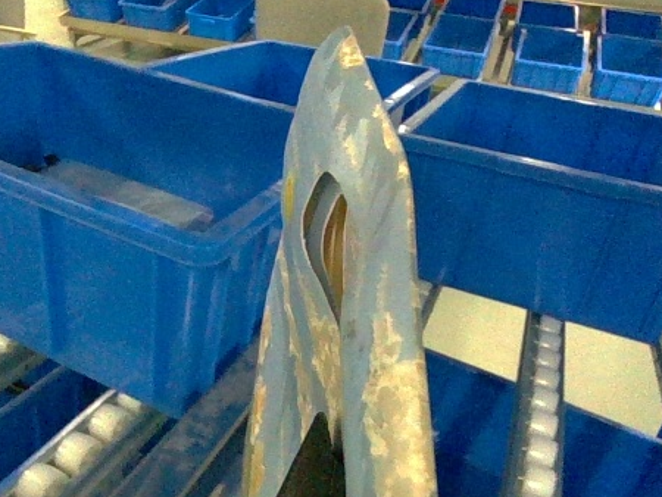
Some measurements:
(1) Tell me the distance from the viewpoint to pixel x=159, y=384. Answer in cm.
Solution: Approximately 41.5 cm
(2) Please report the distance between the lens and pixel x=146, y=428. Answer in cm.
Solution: Approximately 45.3 cm
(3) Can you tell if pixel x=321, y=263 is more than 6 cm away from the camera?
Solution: Yep
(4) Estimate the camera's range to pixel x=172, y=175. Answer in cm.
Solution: Approximately 72.8 cm
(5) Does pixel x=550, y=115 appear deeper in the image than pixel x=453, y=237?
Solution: Yep
